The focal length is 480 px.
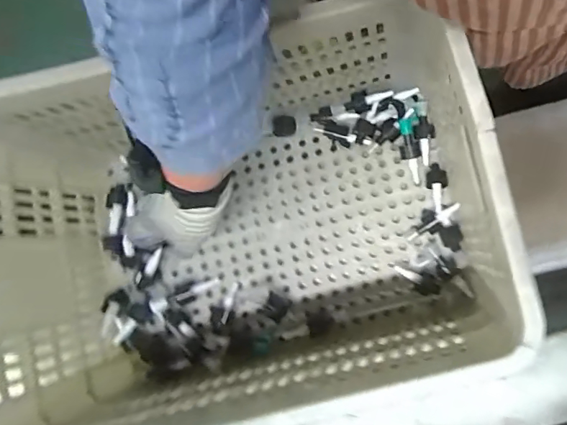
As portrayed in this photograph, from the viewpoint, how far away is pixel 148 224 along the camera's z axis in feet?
2.014

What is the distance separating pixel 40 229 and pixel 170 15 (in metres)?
0.422

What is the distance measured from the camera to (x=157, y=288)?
0.732m

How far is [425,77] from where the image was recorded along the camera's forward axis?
571mm

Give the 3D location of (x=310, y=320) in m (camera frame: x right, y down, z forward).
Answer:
(0.043, 0.143, 0.674)

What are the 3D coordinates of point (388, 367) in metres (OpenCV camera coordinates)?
(0.102, 0.144, 0.457)

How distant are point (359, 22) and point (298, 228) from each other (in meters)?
0.329

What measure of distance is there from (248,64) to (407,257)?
0.389 meters

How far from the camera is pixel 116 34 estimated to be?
346 mm

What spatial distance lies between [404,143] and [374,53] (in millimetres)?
161

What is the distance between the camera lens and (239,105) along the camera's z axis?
420mm

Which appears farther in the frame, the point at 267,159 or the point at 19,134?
the point at 267,159

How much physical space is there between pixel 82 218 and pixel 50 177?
7.8cm

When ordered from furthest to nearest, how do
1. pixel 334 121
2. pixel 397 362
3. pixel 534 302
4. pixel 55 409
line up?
pixel 334 121, pixel 55 409, pixel 397 362, pixel 534 302

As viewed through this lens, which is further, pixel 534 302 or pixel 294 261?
pixel 294 261

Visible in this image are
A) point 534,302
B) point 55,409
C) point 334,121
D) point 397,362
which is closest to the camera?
point 534,302

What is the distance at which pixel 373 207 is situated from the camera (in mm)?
681

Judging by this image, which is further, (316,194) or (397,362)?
(316,194)

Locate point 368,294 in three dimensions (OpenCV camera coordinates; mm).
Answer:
(122, 113, 675)

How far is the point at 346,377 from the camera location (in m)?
0.466

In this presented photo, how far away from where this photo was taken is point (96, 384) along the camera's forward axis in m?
0.664

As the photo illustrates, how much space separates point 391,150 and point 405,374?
0.336 m

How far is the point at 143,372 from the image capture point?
0.726m
